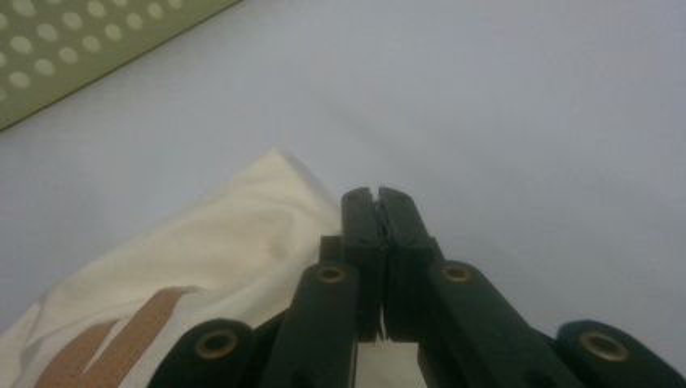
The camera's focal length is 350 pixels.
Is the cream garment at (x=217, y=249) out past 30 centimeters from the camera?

No

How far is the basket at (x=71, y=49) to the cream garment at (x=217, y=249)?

17.7 centimeters

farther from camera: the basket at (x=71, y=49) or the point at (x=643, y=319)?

The basket at (x=71, y=49)

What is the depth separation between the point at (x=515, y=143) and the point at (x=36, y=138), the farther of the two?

4.3 centimeters

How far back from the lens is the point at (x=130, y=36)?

23.2 centimeters

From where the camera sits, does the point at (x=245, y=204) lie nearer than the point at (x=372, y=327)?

No

